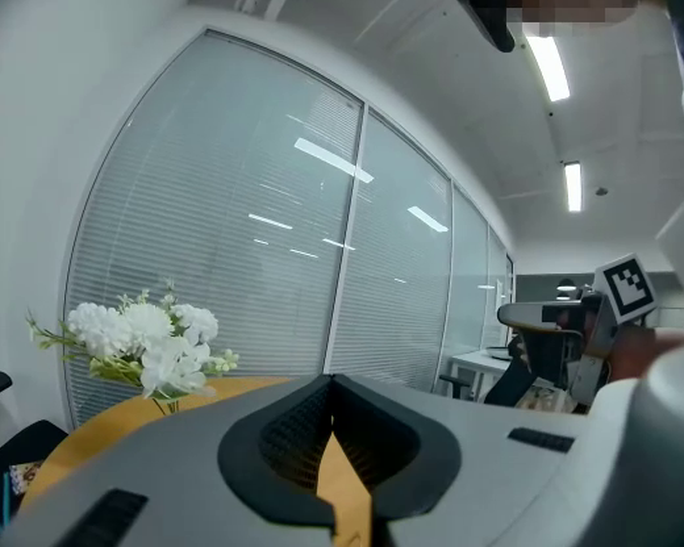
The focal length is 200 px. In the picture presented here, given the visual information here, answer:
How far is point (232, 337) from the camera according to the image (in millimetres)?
649

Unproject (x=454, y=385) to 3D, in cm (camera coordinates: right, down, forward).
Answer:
(83.4, 81.5, 123.3)

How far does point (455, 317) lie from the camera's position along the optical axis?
1.591 metres

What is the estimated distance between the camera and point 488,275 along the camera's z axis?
7.107ft

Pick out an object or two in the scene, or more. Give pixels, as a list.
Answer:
- flowers (146, 342)

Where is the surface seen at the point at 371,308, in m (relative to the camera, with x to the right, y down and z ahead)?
(0.157, 0.184, 1.033)

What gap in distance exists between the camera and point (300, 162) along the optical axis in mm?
822

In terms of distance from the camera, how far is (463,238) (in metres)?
1.728

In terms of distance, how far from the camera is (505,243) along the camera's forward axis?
8.903 ft

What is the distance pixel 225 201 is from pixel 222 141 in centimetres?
26.3

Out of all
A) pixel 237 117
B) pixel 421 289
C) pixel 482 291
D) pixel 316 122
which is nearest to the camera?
pixel 237 117

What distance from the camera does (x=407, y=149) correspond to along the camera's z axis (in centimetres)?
128.6

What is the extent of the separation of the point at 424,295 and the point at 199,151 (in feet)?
4.772

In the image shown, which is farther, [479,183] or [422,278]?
[479,183]

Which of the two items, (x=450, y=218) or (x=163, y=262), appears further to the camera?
(x=450, y=218)

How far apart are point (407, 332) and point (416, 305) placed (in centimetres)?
18.4

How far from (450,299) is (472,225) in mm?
948

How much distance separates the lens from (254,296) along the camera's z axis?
0.707 m
